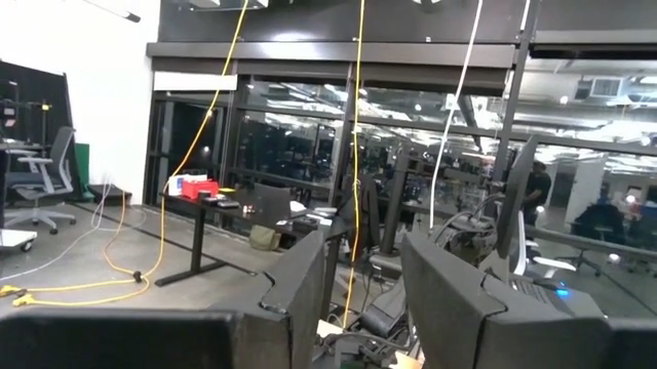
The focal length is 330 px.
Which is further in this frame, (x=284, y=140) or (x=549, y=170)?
(x=284, y=140)

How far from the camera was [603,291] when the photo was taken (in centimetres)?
299.2

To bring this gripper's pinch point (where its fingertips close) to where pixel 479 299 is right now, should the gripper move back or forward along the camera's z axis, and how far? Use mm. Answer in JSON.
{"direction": "back", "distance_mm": 46}

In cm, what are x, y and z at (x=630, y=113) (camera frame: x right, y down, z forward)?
(261.2, -65.2, 286.9)

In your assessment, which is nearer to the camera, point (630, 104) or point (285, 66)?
point (630, 104)

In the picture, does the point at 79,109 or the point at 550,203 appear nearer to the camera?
the point at 550,203

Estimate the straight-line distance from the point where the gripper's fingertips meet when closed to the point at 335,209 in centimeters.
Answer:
300.4

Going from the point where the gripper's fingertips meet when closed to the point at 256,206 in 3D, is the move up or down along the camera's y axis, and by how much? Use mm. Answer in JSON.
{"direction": "down", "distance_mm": 120}

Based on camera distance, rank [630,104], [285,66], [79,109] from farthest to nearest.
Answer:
[79,109], [285,66], [630,104]

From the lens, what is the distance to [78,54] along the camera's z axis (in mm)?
4264

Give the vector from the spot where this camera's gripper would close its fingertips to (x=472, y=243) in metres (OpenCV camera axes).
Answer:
(0.249, 0.083, 0.497)

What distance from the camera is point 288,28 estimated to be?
12.167 feet

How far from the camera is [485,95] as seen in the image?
324.4cm

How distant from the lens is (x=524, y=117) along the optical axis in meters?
3.185

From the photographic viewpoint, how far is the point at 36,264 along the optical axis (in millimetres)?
2719

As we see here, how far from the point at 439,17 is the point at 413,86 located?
659mm

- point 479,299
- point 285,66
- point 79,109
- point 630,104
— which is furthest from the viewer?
point 79,109

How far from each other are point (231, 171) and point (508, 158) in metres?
3.247

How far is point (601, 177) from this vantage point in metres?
2.989

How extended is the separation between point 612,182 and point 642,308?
3.666 ft

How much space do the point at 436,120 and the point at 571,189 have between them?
1.403m

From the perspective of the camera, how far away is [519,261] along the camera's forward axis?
2.147 metres

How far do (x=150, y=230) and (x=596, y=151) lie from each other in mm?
4782

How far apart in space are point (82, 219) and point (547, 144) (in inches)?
202.31

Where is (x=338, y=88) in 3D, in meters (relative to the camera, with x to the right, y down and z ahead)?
(0.075, -1.125, 3.763)

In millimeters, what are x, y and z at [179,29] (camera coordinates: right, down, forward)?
(-2049, -2134, 4424)

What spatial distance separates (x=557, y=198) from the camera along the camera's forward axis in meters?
3.131
